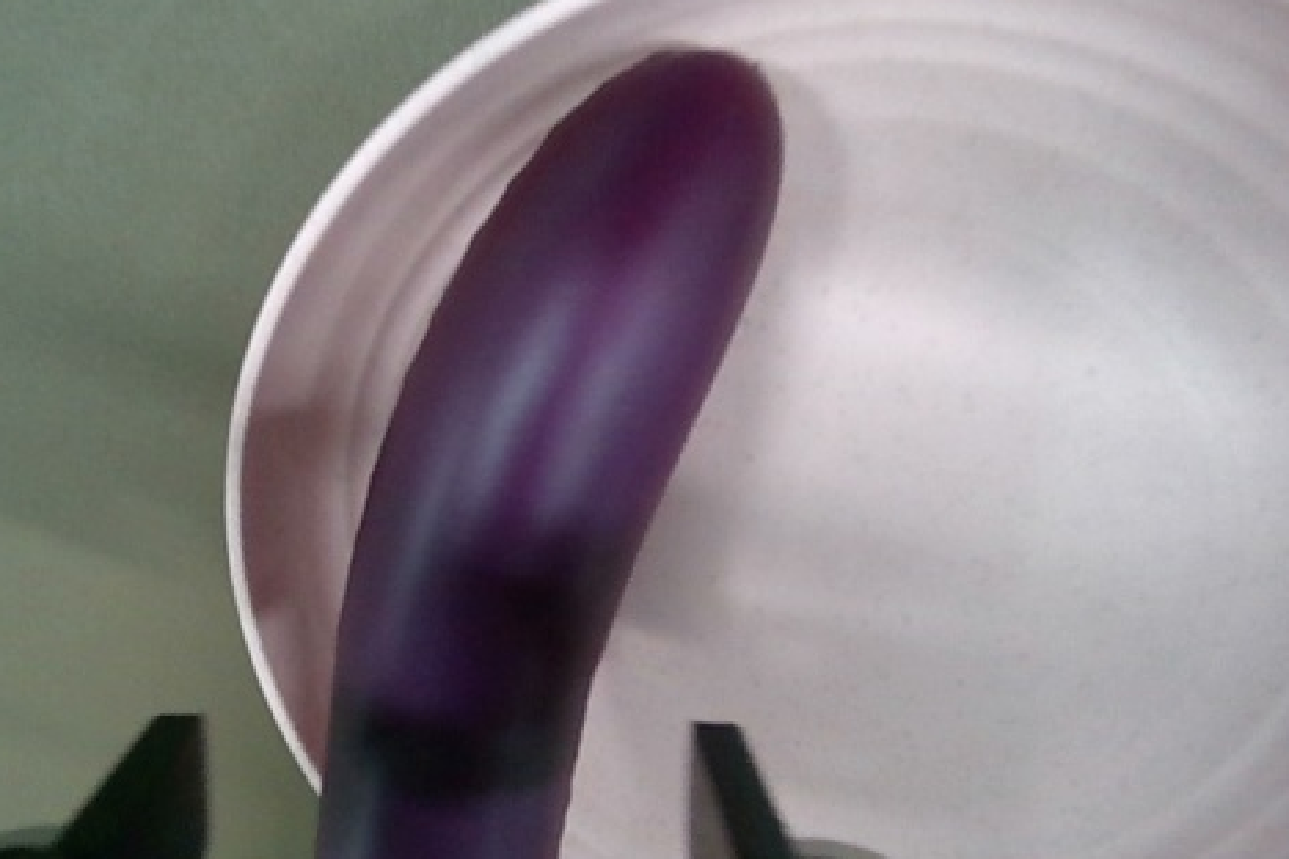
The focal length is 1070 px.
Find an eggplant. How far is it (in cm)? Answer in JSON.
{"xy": [560, 417], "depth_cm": 12.6}
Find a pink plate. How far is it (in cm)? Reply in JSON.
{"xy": [1056, 417], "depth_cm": 16.0}
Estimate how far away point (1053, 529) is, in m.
0.167
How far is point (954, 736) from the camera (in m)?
0.183
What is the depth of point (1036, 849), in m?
0.187
